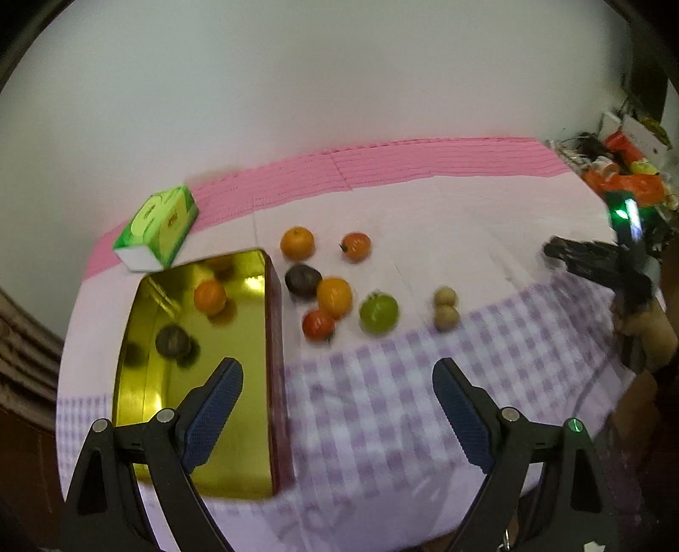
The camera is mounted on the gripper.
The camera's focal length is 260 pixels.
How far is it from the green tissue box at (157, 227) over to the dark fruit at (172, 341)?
175 mm
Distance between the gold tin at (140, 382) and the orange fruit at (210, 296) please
135 mm
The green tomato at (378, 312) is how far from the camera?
230 mm
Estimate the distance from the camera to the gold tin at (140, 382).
218 mm
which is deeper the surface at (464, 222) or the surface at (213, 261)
the surface at (464, 222)
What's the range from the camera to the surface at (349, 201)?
371 mm
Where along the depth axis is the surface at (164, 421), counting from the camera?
62 mm
